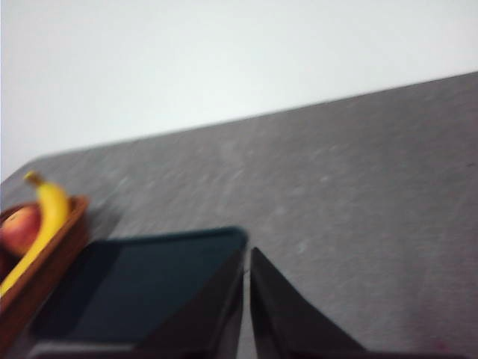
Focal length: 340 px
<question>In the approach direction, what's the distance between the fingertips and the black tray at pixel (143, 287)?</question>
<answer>9.7 in.</answer>
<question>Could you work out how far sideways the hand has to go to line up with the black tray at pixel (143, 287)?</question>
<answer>5.1 in to the left.</answer>
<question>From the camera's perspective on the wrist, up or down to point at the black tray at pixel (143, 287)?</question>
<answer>Down.</answer>
